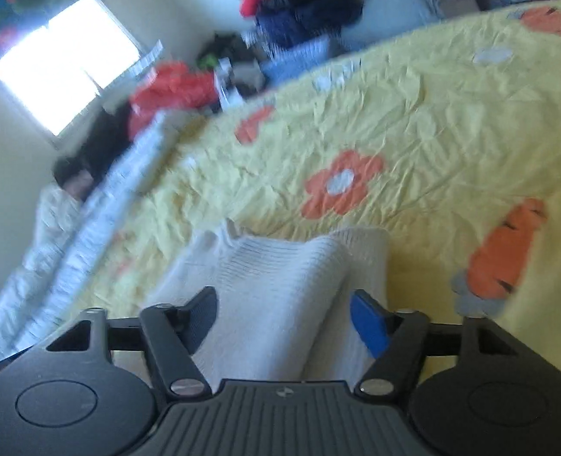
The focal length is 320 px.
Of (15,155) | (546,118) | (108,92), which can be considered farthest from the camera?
(108,92)

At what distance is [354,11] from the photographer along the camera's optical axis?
1286 millimetres

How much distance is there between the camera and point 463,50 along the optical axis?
34.5 centimetres

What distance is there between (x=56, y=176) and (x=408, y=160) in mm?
1208

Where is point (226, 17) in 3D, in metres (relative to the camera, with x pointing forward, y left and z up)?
(2.218, 0.453, 1.728)

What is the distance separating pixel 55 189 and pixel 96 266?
0.45 meters

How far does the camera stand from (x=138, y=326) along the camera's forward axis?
0.273ft

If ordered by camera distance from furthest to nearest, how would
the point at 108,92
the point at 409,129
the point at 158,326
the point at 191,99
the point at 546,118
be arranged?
the point at 108,92
the point at 191,99
the point at 409,129
the point at 546,118
the point at 158,326

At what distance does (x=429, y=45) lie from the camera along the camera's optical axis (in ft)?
1.33

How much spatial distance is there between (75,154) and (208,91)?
56.6 cm

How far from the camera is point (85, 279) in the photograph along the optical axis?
58.9 cm

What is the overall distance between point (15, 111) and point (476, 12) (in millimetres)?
2814

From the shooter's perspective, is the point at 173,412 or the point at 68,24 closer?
the point at 173,412

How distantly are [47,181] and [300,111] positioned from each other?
1946 millimetres

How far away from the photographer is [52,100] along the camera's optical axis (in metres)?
1.69

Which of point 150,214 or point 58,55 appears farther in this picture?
point 58,55

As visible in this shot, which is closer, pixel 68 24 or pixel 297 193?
pixel 297 193

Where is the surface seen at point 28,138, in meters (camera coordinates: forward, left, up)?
(1.574, 1.659, 0.574)

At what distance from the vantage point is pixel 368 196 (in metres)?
0.30

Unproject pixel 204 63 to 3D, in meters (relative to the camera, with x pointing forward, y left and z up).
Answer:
(2.286, 0.614, 1.307)

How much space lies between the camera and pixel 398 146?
31.2 centimetres

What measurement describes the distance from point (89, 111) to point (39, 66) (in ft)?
1.81

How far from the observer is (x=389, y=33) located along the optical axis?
1.30 meters
